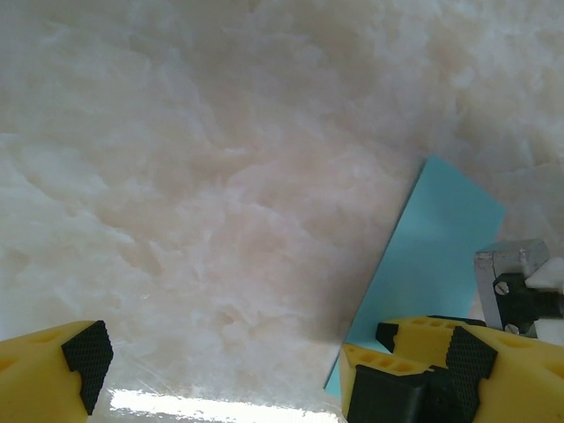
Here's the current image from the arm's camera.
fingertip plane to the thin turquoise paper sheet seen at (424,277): 6.0 inches
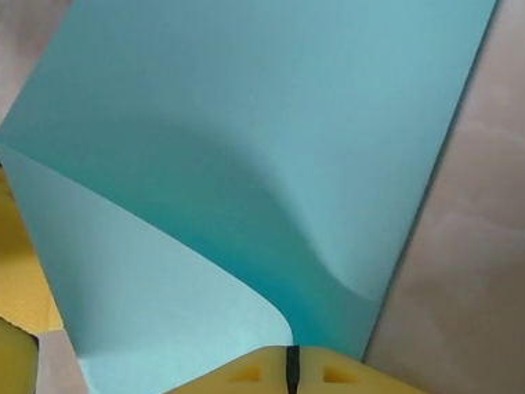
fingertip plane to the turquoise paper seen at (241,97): 1.7 inches
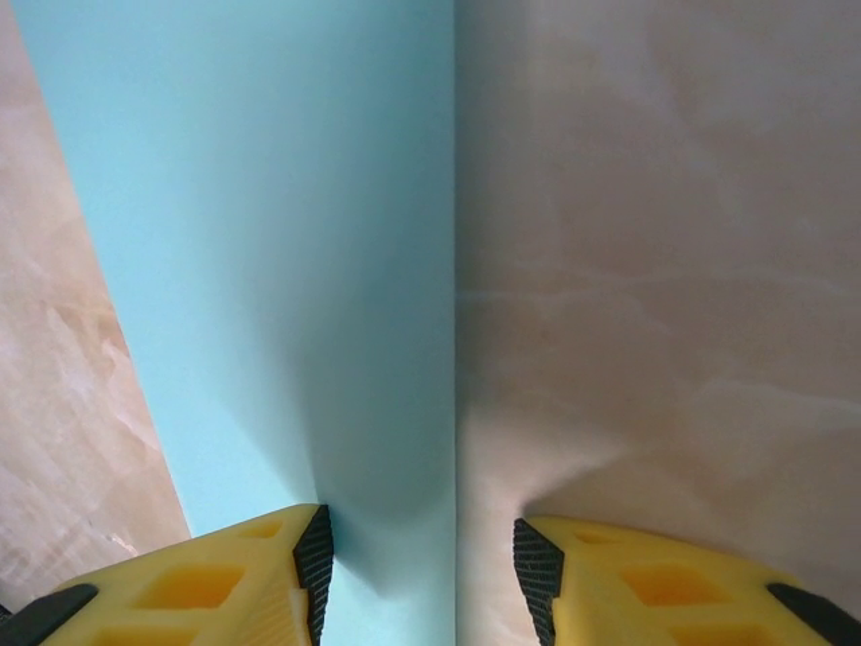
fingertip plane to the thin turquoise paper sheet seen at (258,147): 0.6 inches
